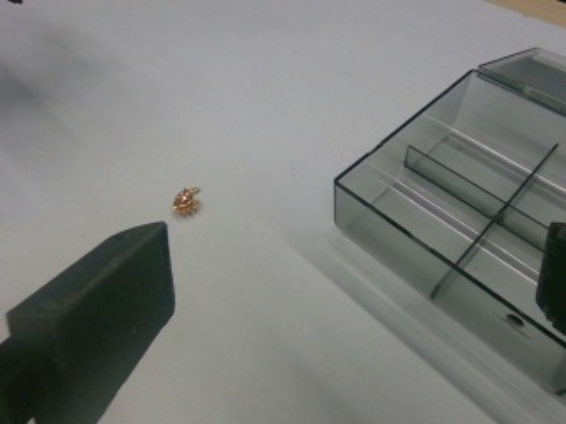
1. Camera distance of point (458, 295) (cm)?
Point (458, 295) sits 14.9 centimeters from the camera.
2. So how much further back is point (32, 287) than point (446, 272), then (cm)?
The additional distance from the camera to point (32, 287), beyond point (446, 272), is 5.8 centimeters.
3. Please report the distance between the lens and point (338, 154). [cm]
Point (338, 154) has a depth from the camera of 24.3 centimeters.
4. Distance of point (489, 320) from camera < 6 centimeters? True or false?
false
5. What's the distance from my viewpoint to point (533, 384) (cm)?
The depth at point (533, 384) is 15.2 centimeters.
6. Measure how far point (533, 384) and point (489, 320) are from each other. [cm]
The distance from point (533, 384) to point (489, 320) is 3.9 centimeters.
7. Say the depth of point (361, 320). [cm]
Measured from the camera, point (361, 320) is 17.7 centimeters away.
